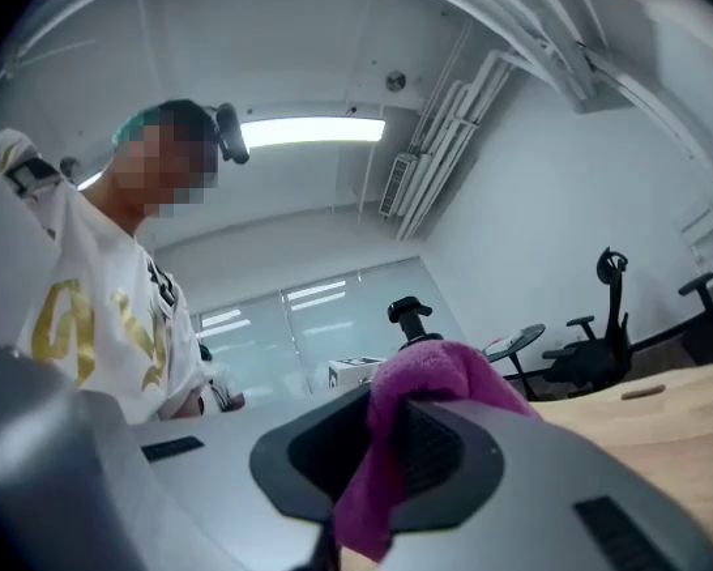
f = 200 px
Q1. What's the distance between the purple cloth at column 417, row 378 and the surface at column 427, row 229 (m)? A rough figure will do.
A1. 3.20

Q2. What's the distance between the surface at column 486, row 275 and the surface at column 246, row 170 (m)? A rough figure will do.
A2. 3.07

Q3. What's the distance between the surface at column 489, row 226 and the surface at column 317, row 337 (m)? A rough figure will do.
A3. 2.41

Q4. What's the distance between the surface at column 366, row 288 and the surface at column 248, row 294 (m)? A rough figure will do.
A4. 1.53

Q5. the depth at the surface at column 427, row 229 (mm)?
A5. 2945

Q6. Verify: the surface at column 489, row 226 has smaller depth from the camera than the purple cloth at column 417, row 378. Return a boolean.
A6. False

